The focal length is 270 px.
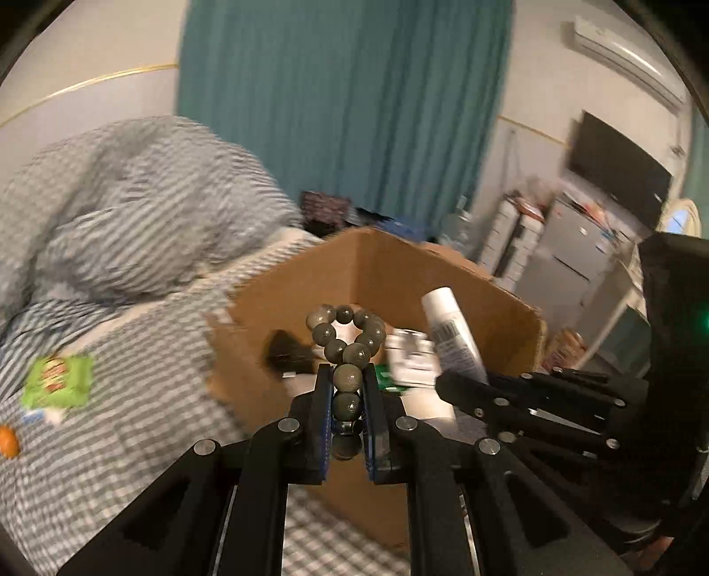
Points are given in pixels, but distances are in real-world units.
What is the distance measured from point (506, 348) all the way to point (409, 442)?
1.043ft

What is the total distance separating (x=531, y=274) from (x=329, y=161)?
158.7cm

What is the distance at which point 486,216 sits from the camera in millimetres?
1639

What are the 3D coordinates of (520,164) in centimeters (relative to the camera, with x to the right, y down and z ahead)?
(112.1, -88.5, 130.9)

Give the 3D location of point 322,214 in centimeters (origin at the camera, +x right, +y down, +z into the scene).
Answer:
(-16.2, -64.9, 192.7)

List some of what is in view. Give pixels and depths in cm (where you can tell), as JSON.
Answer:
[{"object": "grey-green bead bracelet", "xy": [350, 339]}, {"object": "green packet", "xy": [60, 381]}, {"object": "blue-white checked sheet", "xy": [133, 399], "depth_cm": 28.3}, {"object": "heaped striped duvet", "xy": [133, 213], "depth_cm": 31.8}, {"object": "open cardboard box", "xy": [390, 266], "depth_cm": 39.4}, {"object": "teal curtain", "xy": [346, 102], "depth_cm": 157.0}]

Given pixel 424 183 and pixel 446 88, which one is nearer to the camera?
pixel 446 88

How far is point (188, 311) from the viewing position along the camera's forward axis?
1.349ft

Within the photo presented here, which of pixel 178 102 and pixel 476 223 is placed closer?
pixel 178 102

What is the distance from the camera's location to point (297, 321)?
371 millimetres

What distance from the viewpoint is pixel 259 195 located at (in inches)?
20.54

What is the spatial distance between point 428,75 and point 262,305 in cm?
218.2

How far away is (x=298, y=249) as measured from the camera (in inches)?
23.08

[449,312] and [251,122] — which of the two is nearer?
[449,312]

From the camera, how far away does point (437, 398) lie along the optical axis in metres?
0.256

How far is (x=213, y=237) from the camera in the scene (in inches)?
18.66

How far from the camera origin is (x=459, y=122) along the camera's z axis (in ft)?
4.948

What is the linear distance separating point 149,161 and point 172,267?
8.93 inches
